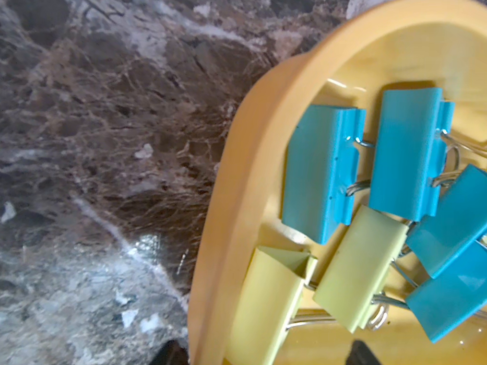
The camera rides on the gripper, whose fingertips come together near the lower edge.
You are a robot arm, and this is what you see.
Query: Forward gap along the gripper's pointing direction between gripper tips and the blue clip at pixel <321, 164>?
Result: Around 5.2 centimeters to go.
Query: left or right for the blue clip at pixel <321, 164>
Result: Hmm, right.
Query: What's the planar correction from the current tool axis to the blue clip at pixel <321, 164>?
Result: It's 2.1 centimeters right and 3.4 centimeters up in the gripper's frame.
